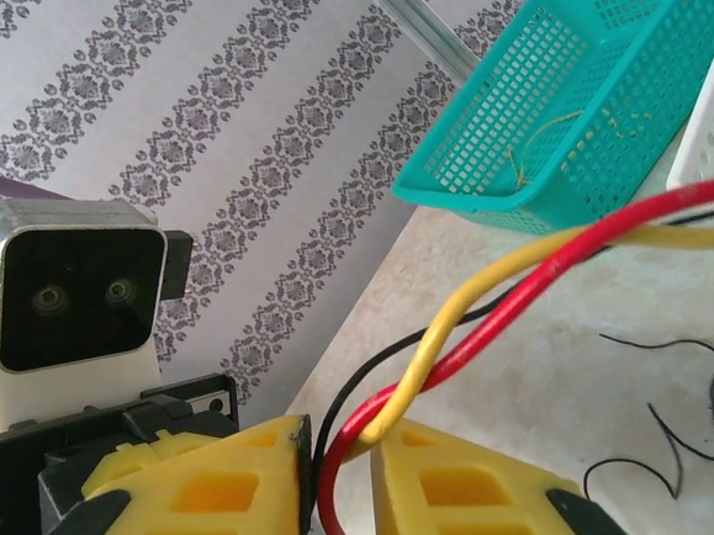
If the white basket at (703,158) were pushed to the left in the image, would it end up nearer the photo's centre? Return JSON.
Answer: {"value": "yes"}
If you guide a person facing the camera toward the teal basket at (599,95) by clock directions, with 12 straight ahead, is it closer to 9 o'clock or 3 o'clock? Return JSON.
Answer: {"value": "9 o'clock"}
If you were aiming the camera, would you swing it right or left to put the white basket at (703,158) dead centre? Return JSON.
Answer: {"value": "right"}
